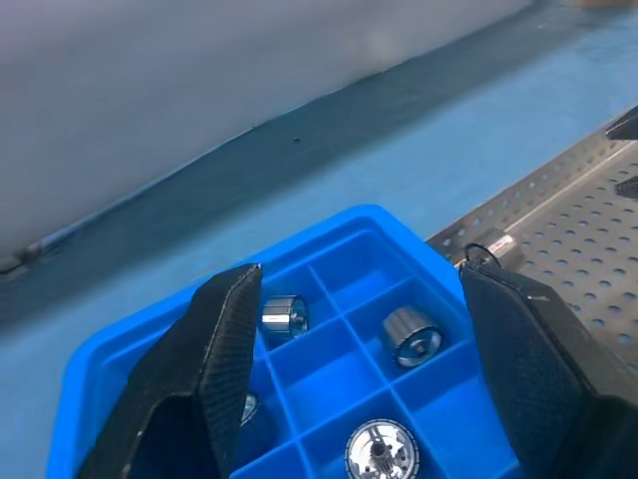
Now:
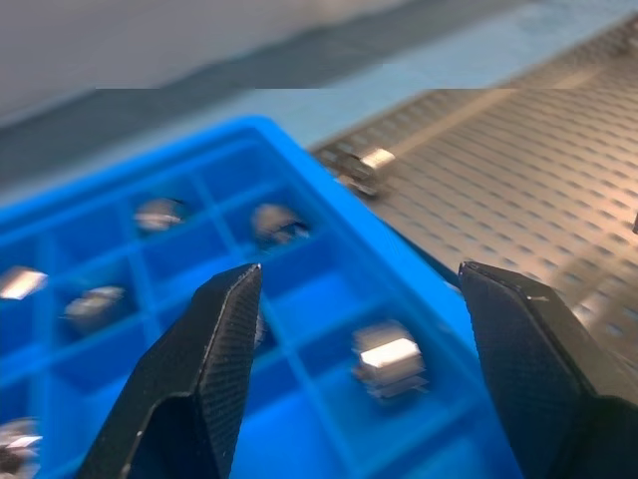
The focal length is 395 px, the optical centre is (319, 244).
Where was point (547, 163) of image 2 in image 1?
out of view
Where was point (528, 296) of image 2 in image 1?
on the gripper
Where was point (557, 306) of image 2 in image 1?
on the gripper
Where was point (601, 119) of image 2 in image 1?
out of view
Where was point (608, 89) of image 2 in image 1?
out of view
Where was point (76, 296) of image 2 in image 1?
hidden
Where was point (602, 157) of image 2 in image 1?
out of view
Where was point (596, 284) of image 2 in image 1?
out of view
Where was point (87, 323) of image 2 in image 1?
hidden
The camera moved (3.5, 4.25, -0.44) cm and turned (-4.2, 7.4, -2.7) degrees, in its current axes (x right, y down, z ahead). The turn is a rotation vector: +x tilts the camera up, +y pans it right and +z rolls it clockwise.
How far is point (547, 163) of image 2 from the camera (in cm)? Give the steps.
Match in image 1: out of view, so can't triangulate
Depth by eye ≈ 30.6 cm
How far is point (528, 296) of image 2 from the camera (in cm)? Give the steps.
Match in image 1: it moves with the camera, so can't triangulate
Depth by eye ≈ 7.6 cm
